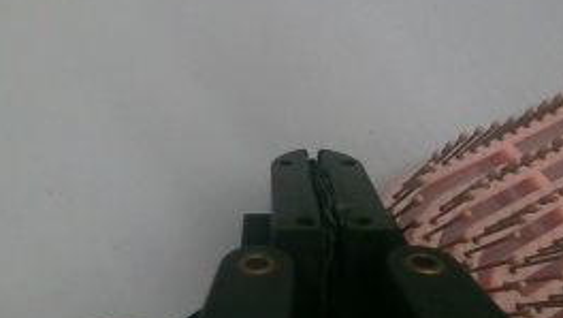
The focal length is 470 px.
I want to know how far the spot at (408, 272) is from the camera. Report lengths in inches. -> 2.5 in
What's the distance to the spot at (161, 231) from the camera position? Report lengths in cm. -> 10.9 cm
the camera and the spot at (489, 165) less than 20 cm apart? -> yes
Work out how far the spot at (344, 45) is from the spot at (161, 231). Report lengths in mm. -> 75 mm
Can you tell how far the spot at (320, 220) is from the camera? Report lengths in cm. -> 7.3 cm
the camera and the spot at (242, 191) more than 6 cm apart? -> yes
